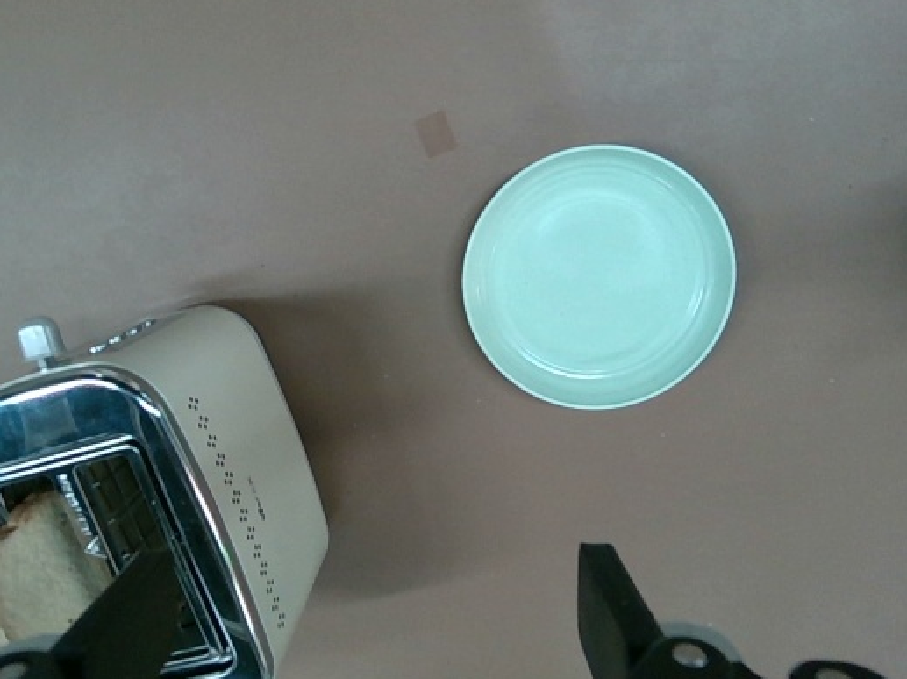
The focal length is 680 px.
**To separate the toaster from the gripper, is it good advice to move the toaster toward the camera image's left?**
Yes.

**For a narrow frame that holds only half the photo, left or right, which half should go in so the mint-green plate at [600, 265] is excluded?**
Left.

